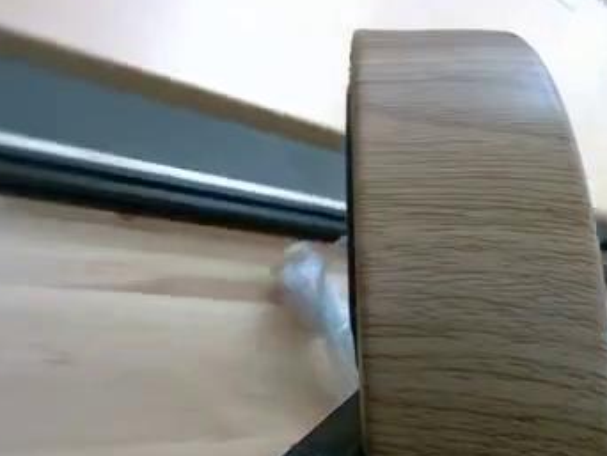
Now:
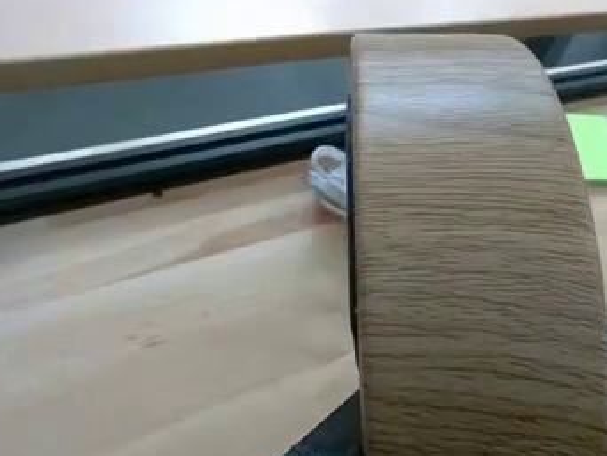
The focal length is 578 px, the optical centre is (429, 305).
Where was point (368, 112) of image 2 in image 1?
moved
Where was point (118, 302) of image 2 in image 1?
[46, 308]
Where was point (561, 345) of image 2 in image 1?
moved
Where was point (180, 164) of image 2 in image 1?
[164, 200]
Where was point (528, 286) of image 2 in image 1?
moved
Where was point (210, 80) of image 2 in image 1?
[217, 131]
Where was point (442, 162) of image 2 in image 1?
moved
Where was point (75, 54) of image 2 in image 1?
[103, 61]
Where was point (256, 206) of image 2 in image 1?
[219, 263]
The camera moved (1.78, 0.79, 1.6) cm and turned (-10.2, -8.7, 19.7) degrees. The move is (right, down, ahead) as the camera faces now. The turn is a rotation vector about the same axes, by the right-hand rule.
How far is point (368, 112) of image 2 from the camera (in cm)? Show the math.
Same point in image 1: it moved, so can't triangulate
Depth by eye ≈ 9.2 cm
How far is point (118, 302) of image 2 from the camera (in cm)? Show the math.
Same point in image 1: (46, 308)
Lens distortion: small
Corrected for the turn = (46, 308) rotated by (10.2, 8.7, -19.7) degrees = (166, 315)
Parallax in x = 166 − 118 = 48 px
Pixels from centre = 166 − 429 = -263 px
Depth = (focal length × move right − pixels from centre × move ahead) / parallax = (578 × 1.78 − (-263) × 1.6) / 48 = (1028.84 − (-420.8)) / 48 = 1449.64 / 48 = 30.2 cm
